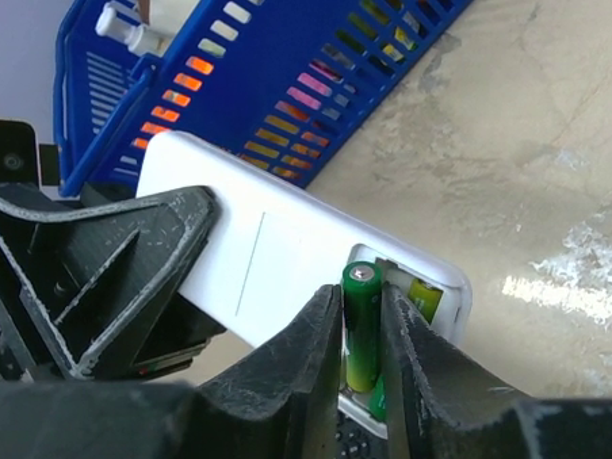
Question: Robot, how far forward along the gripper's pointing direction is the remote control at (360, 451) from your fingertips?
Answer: Estimated 42 millimeters.

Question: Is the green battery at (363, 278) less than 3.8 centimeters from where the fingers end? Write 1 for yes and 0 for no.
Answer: 1

